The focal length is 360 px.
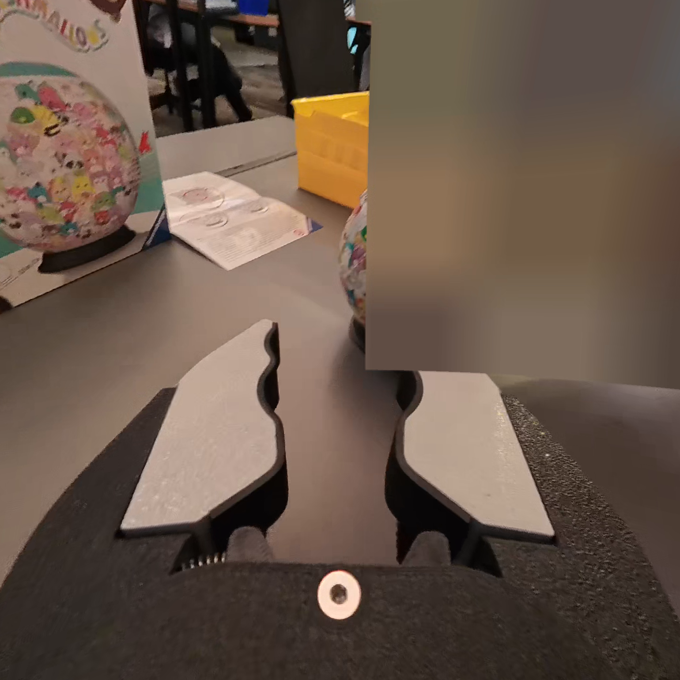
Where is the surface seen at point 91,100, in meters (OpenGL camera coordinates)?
(-0.172, 0.165, -0.251)

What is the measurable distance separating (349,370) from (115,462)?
0.198 m

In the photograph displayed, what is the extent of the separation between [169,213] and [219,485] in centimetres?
39.5

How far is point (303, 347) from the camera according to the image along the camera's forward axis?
27.2 cm

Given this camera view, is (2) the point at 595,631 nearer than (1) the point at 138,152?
Yes

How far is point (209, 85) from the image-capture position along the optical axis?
2.214 m

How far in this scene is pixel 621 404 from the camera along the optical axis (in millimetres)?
278

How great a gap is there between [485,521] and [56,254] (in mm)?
331

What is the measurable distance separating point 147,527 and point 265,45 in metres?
2.750

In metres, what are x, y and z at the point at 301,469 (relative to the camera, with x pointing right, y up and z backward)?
(-0.022, -0.074, -0.199)

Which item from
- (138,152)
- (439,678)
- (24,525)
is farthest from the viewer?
(138,152)

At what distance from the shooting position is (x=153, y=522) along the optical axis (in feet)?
0.201

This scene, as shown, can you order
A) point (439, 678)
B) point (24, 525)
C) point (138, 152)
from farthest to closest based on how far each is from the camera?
point (138, 152) → point (24, 525) → point (439, 678)

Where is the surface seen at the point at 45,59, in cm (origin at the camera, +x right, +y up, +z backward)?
(-17.9, 16.9, -22.1)

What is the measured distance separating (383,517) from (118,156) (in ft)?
1.060

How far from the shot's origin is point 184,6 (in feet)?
6.076

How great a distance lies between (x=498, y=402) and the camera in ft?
0.293

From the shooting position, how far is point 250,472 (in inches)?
2.76

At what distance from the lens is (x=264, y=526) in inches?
2.92

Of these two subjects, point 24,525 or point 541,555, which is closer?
point 541,555

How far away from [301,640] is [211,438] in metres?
0.044

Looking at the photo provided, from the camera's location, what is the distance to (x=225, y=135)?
2.150 ft
